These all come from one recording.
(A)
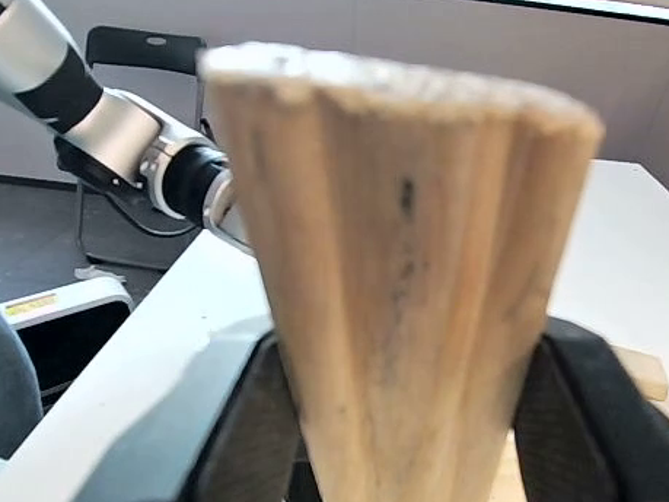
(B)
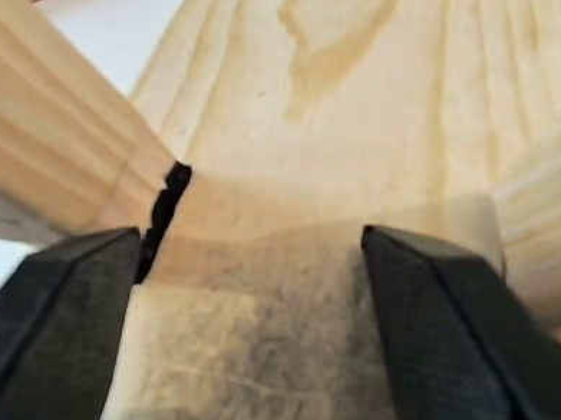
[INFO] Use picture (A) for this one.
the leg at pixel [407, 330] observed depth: 6.6 cm
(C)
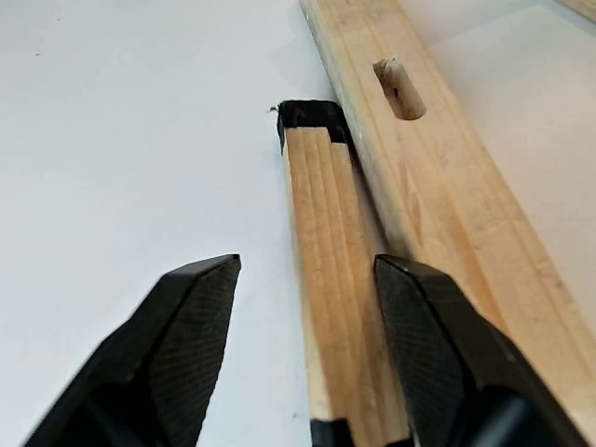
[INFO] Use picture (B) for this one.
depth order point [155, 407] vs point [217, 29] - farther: Point [217, 29]
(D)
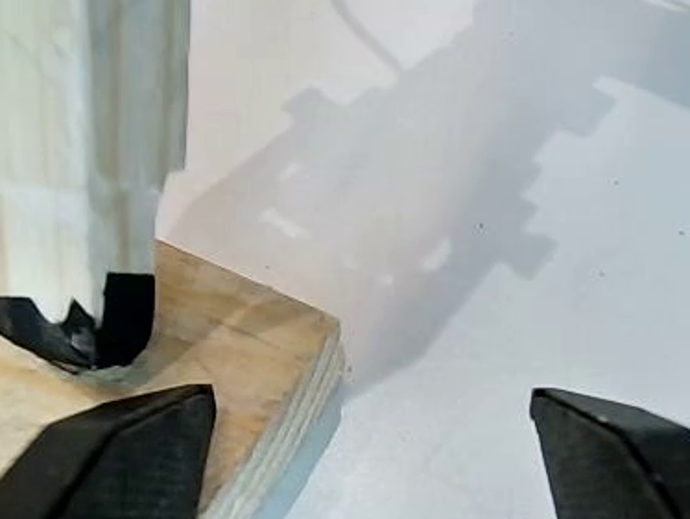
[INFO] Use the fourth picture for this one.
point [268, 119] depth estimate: 19.7 cm
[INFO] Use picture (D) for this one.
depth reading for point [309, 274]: 15.2 cm
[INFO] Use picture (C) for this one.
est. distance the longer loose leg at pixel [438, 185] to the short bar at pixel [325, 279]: 5.1 cm
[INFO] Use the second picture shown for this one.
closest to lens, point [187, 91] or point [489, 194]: Point [489, 194]
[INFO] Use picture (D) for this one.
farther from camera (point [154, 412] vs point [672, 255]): Point [672, 255]
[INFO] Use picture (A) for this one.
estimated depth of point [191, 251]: 50.1 cm
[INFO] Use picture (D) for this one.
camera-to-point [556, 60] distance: 22.1 cm
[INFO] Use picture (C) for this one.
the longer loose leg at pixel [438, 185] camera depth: 9.8 cm
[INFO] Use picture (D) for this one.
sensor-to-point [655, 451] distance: 6.3 cm
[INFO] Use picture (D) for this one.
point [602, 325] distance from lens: 14.0 cm
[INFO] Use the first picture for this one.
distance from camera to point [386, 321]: 6.6 cm
